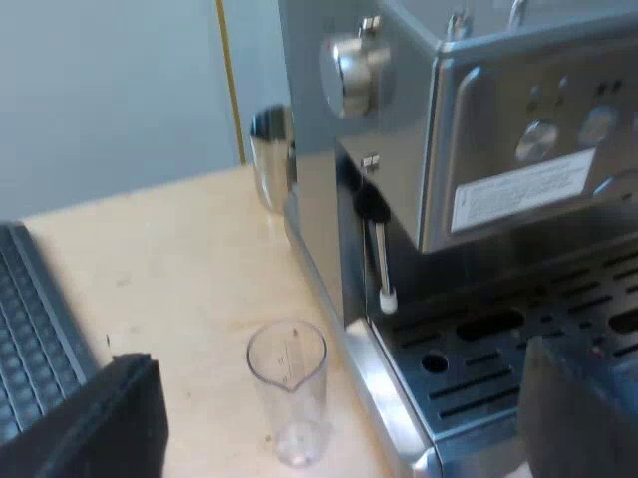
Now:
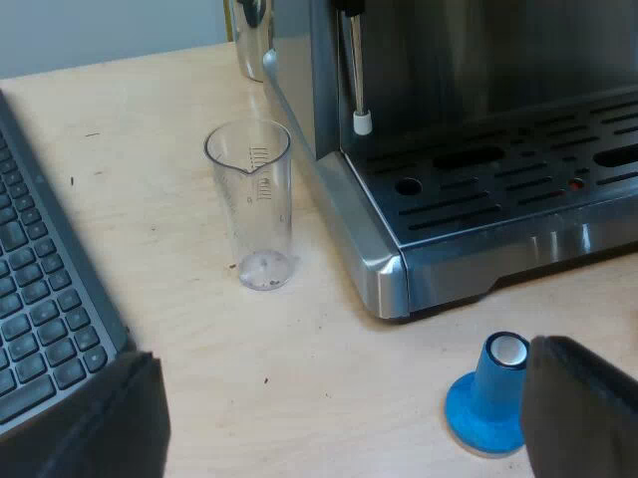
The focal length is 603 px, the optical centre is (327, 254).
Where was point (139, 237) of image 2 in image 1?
[176, 404]
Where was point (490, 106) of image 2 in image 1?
[507, 266]
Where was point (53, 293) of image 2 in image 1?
hidden
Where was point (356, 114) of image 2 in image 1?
[382, 293]
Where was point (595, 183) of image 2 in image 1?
[612, 354]
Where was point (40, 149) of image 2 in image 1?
[74, 302]
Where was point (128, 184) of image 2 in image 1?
[161, 341]
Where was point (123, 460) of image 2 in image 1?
on the gripper
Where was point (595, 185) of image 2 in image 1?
[612, 357]
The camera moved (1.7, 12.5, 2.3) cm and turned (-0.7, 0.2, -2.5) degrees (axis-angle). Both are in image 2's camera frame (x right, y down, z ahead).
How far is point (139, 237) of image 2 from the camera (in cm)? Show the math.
Same point in image 1: (176, 404)
Lens distortion: small
Without the rotation = (176, 404) rotated by (0.7, -0.2, 2.5) degrees = (168, 390)
Disparity in y = 390 - 237 = 153 px
Pixels from centre = 390 - 254 = 136 px
Depth = (focal length * move down - pixels from centre * move ahead) / disparity = (603 * 12.5 - 136 * 2.3) / 153 = (7537.5 - 312.8) / 153 = 7224.7 / 153 = 47.2 cm
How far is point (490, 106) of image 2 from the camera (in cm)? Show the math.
Same point in image 1: (507, 266)
Lens distortion: small
Without the rotation = (507, 266) rotated by (0.7, -0.2, 2.5) degrees = (504, 266)
Disparity in y = 266 - 106 = 160 px
Pixels from centre = 266 - 254 = 12 px
Depth = (focal length * move down - pixels from centre * move ahead) / disparity = (603 * 12.5 - 12 * 2.3) / 160 = (7537.5 - 27.6) / 160 = 7509.9 / 160 = 46.9 cm
